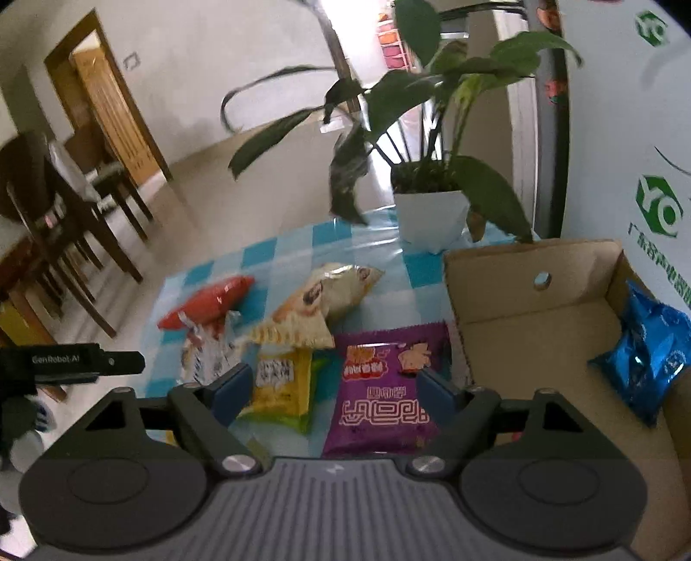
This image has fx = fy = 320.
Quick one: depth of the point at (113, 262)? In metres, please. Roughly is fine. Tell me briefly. Estimated at 1.5 m.
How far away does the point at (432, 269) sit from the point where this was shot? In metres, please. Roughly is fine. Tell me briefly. Approximately 0.3 m.
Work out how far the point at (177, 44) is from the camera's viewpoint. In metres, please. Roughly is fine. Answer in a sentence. I'd say 1.7 m.
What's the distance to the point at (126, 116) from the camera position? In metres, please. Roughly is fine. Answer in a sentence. That's 2.4 m.
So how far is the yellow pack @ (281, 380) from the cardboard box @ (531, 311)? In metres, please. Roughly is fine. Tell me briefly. Somewhere around 0.2 m.
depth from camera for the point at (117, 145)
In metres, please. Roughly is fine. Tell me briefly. Close to 2.6 m.
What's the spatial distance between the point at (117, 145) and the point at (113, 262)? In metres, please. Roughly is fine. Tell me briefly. Somewhere around 2.1 m.
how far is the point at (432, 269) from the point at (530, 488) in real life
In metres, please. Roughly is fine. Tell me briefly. Straight line: 0.3 m.
